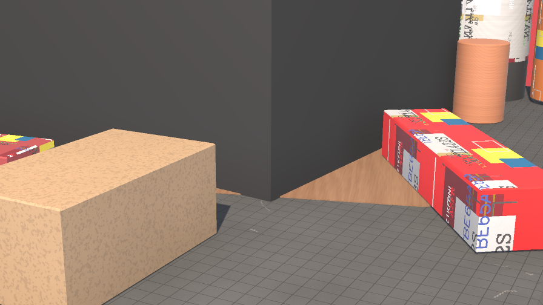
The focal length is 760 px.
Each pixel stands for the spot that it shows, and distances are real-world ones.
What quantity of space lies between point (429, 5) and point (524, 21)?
18.0cm

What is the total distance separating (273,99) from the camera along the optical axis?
0.457 m

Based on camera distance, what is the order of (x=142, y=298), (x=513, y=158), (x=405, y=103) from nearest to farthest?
(x=142, y=298)
(x=513, y=158)
(x=405, y=103)

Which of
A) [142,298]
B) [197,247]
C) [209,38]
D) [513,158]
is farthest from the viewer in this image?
[209,38]

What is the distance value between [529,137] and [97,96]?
35.3 cm

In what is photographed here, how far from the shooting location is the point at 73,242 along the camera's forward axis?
12.39 inches

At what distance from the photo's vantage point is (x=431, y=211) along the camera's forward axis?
0.457 metres

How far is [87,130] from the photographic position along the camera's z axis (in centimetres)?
55.6

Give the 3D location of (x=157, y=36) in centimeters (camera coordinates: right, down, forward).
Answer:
(-7.5, -7.6, 49.6)

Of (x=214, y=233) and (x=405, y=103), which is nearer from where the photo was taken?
(x=214, y=233)

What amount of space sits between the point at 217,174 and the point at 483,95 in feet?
0.949

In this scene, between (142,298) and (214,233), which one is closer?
(142,298)

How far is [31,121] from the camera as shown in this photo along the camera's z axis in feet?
1.941

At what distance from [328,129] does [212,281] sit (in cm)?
18.7

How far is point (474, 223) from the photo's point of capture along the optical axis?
394mm

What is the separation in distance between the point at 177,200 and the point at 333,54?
0.179 meters

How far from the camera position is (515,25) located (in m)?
0.750

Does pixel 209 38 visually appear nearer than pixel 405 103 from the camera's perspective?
Yes

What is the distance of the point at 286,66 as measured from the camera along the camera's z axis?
0.463m

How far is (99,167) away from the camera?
0.362m

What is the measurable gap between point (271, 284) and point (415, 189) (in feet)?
0.548

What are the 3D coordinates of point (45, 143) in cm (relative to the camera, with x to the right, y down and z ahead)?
(-13.8, -0.5, 46.0)

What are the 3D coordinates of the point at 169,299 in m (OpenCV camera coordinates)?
(-0.046, 0.067, 0.343)
